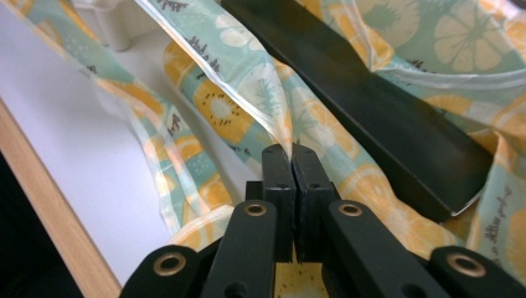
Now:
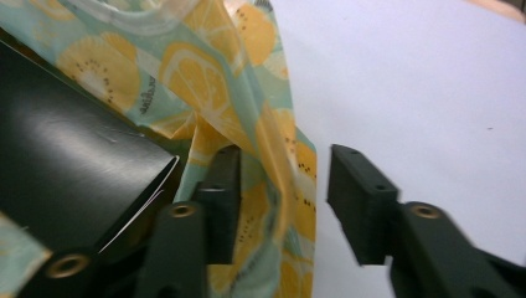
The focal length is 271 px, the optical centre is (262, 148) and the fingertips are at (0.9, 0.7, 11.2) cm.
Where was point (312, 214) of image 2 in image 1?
out of view
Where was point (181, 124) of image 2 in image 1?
[476, 131]
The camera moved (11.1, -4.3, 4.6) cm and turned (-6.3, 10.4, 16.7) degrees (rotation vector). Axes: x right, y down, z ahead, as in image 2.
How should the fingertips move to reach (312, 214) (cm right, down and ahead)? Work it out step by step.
In image 1: out of view, so can't triangulate
Depth by eye: about 11.9 cm
Right of the camera = (x - centre x) * depth / focal length = (312 - 262) * 11.9 / 271 = 2.2 cm
Down from the camera = (y - centre y) * depth / focal length = (214 - 148) * 11.9 / 271 = 2.9 cm
Offset = (right, down, depth) - fingertips = (2.2, 2.9, 11.9) - (0.9, 0.7, 11.2) = (1.3, 2.2, 0.7) cm
Between the fingers? no
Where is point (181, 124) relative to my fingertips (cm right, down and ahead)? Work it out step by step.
In image 1: (476, 131)
Lens distortion: small
Without the rotation = (476, 131) rotated by (6.3, -10.4, -16.7) degrees = (394, 56)
Disparity in x = 394 - 181 = 213 px
Pixels from centre = 394 - 262 = 132 px
Depth = (focal length * move right - pixels from centre * move ahead) / disparity = (271 * 11.1 - 132 * 4.6) / 213 = (3008.1 - 607.2) / 213 = 2400.9 / 213 = 11.3 cm
Right of the camera = (x - centre x) * depth / focal length = (181 - 262) * 11.3 / 271 = -3.4 cm
Down from the camera = (y - centre y) * depth / focal length = (124 - 148) * 11.3 / 271 = -1.0 cm
Offset = (right, down, depth) - fingertips = (-3.4, -1.0, 11.3) - (0.9, 0.7, 11.2) = (-4.3, -1.7, 0.1) cm
Between the fingers? maybe
